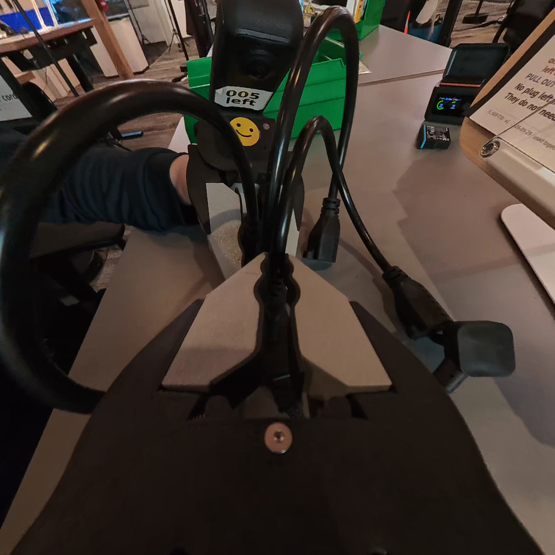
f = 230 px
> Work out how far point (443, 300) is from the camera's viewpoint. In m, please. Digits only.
0.206
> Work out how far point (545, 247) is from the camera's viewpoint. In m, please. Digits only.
0.224
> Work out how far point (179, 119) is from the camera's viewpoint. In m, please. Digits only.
2.809
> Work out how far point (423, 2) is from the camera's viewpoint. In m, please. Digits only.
3.119
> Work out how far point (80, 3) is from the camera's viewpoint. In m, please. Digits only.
3.291
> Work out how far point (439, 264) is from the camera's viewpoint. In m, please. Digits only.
0.230
